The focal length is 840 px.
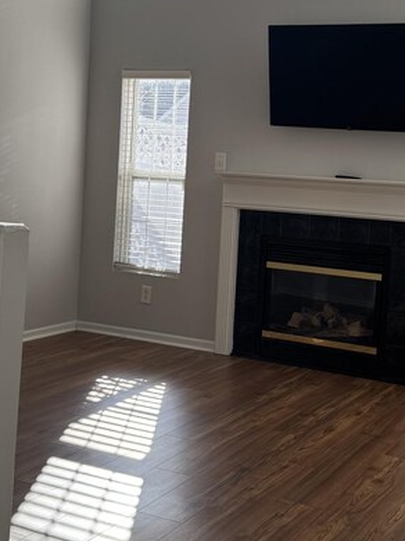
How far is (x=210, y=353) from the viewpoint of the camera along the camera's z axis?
580 centimetres

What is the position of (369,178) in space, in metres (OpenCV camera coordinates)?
(1.05, -0.58, 5.21)

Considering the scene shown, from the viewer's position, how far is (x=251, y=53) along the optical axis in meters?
5.56

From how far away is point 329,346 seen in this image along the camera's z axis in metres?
5.39

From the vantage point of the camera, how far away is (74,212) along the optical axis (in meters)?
6.21

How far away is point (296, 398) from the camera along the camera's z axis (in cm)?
474

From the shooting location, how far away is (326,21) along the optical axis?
529cm

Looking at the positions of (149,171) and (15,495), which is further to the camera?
(149,171)

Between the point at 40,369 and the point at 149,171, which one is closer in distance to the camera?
the point at 40,369

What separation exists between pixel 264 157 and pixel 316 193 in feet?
1.62

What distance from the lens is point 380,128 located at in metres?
5.09

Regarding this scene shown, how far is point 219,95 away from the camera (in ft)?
18.7

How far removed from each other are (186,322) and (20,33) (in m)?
2.25

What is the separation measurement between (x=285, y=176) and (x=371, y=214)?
0.61 m

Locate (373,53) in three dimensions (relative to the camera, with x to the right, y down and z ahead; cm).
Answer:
(105, -134, 504)

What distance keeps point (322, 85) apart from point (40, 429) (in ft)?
8.96

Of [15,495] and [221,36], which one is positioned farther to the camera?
[221,36]

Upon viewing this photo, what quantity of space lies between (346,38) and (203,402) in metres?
2.40

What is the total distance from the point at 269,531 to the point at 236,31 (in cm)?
366

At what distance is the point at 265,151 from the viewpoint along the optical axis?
557 cm

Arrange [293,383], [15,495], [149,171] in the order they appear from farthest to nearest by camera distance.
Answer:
[149,171] > [293,383] > [15,495]

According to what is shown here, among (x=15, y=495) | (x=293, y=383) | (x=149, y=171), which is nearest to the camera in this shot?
(x=15, y=495)

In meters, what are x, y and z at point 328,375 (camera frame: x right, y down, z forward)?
(0.80, 0.66, 5.33)
